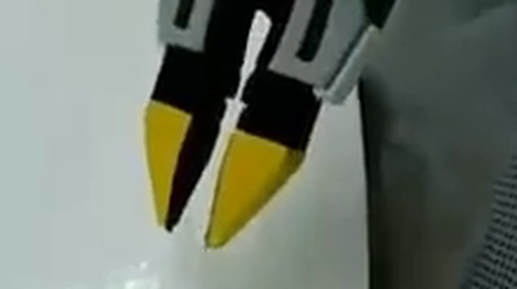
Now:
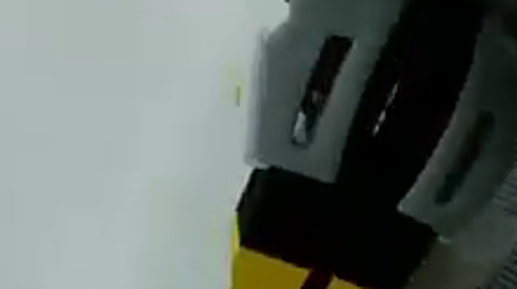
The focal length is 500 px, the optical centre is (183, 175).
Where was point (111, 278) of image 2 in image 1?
[98, 258]
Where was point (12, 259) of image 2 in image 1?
[7, 251]
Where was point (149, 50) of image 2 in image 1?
[132, 61]
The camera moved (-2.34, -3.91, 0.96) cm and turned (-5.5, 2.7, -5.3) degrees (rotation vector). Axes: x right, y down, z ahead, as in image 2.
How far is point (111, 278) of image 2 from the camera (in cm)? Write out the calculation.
Match in image 1: (98, 258)
Lens distortion: small
With the camera's turn undone = (98, 258) rotated by (5.5, -2.7, 5.3) degrees = (69, 201)
Shift in y = 201 - 278 = -77 px
Pixels from centre = 201 - 175 = 26 px
Depth = (focal length * move down - pixels from centre * move ahead) / shift = (500 * (-3.91) - 26 * 0.96) / (-77) = (-1955 - 24.96) / (-77) = -1979.96 / (-77) = 25.7 cm
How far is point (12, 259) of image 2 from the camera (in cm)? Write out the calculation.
Match in image 1: (7, 251)
Lens distortion: too large to triangulate
Depth ~ 26.4 cm
